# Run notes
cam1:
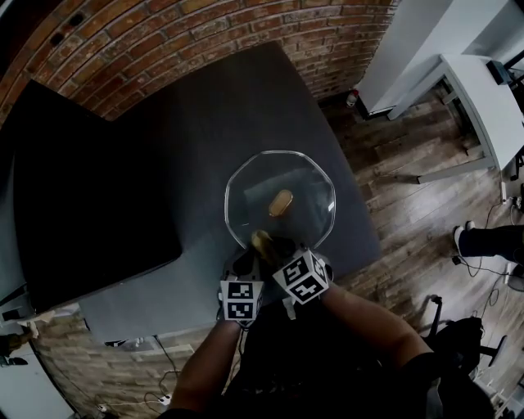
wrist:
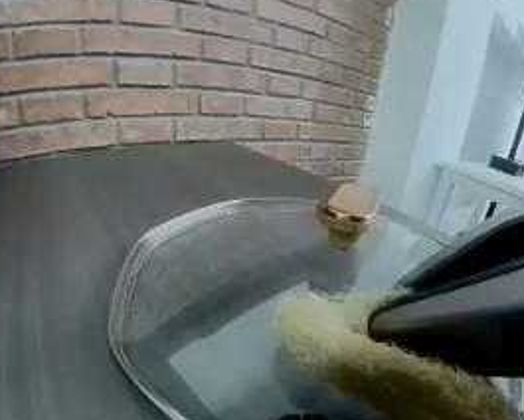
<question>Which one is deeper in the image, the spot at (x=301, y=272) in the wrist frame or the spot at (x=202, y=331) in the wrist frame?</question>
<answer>The spot at (x=301, y=272) in the wrist frame</answer>
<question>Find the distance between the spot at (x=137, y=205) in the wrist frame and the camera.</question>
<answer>About 332 mm</answer>
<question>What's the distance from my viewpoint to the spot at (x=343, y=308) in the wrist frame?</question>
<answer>About 120 mm</answer>
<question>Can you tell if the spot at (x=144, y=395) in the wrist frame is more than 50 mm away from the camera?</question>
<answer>Yes</answer>
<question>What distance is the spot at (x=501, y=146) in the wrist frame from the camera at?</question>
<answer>About 1608 mm</answer>
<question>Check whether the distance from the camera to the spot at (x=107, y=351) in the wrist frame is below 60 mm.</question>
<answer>No</answer>
